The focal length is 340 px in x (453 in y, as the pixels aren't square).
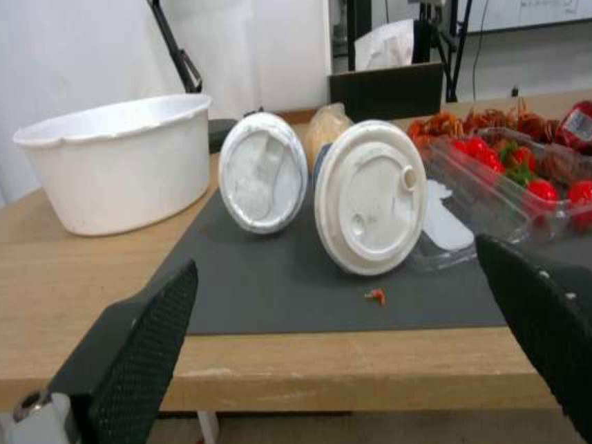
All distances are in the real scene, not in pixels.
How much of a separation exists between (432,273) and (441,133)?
0.919 feet

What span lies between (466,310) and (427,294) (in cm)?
2.7

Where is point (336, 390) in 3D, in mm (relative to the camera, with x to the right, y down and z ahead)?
(24, 75, 199)

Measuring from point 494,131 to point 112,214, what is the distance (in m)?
0.48

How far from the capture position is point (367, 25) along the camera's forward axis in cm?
85.0

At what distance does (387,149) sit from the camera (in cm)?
23.8

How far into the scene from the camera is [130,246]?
0.37 m

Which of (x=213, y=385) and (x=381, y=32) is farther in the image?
(x=381, y=32)

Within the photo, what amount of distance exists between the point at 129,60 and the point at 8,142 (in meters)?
0.39

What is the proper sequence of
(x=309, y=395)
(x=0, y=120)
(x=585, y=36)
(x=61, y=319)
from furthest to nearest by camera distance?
(x=585, y=36) → (x=0, y=120) → (x=61, y=319) → (x=309, y=395)

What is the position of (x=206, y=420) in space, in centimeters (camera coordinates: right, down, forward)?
(-28.0, 46.7, 105.4)

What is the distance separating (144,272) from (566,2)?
2.92m

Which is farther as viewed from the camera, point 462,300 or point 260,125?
point 260,125

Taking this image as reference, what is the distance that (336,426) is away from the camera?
105.8cm

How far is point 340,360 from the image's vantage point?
205 millimetres

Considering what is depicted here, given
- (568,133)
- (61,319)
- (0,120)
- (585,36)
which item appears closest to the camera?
(61,319)

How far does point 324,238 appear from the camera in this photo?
0.25 m

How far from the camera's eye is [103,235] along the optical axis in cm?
39.5

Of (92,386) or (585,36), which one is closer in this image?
(92,386)

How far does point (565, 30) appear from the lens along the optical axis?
2.38 meters

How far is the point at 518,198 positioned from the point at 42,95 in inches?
39.85

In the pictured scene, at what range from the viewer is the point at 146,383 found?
3.29 inches

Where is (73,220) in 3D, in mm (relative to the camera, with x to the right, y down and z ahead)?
(-256, -1, 392)
